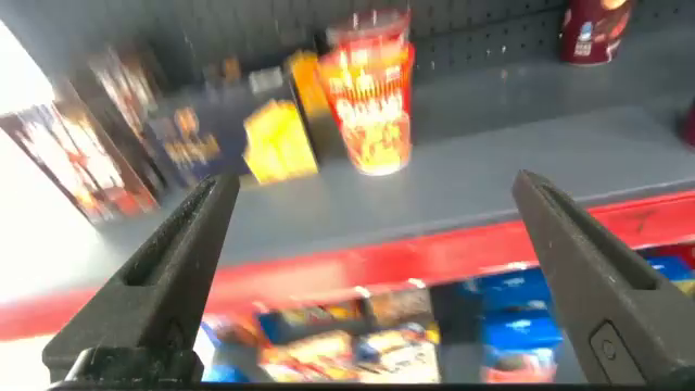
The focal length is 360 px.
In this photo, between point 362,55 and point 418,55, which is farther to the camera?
point 418,55

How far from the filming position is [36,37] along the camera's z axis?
16.15 inches

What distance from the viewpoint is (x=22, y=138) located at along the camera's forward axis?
314 mm

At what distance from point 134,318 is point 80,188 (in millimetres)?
369

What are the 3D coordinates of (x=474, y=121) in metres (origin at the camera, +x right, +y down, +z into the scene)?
(0.136, -0.087, 0.388)

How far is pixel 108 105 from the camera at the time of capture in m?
0.332

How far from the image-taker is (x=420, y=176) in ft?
1.099

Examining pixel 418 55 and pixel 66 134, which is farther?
pixel 418 55

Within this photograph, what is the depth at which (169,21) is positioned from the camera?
0.412 metres

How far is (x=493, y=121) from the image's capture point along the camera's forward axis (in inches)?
15.02

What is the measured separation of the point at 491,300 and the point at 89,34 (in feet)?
2.066

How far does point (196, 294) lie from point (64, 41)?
490 millimetres

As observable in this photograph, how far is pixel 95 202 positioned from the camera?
14.35 inches

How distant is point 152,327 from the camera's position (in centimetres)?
6.8

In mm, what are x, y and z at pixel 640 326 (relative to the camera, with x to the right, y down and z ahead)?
(55, 24, 66)

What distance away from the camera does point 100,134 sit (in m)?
0.322

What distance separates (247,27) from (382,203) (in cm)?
28.3

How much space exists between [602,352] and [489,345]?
0.454m

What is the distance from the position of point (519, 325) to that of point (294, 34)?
0.474 meters

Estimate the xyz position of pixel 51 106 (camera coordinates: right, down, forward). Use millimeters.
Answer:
(-257, -81, 301)
